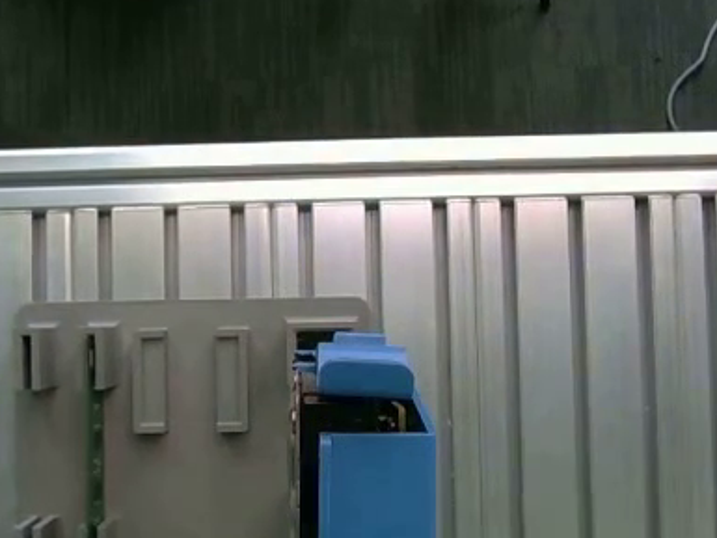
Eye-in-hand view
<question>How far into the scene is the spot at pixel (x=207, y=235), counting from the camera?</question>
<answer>1.4 ft.</answer>
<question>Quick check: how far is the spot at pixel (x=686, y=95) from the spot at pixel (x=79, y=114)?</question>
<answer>3.5 ft.</answer>
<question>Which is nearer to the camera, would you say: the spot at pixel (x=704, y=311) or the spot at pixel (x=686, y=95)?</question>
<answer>The spot at pixel (x=704, y=311).</answer>
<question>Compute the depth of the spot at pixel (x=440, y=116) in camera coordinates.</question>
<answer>4.3 ft.</answer>
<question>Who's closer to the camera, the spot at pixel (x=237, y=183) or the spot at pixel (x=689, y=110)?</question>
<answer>The spot at pixel (x=237, y=183).</answer>
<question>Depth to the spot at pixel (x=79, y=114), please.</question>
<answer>4.2 ft.</answer>
